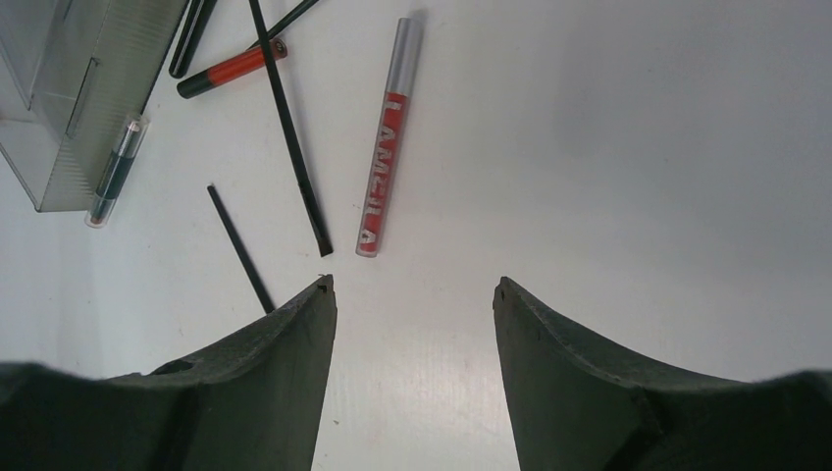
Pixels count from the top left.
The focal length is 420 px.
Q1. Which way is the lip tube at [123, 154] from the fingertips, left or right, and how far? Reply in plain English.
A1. Measured sideways from the fingers, the position of the lip tube at [123, 154] is 10.0 in left.

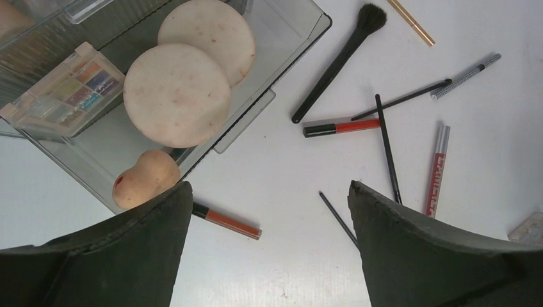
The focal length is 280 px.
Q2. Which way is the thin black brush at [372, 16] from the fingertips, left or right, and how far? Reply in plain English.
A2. Measured sideways from the fingers, the position of the thin black brush at [372, 16] is 5.1 in right.

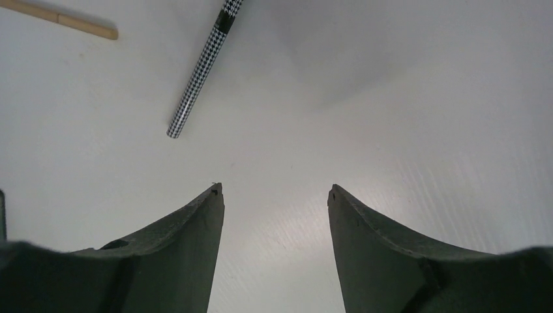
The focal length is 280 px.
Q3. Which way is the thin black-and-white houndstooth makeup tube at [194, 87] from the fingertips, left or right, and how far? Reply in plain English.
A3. Measured sideways from the fingers, the position of the thin black-and-white houndstooth makeup tube at [194, 87] is 2.2 in left.

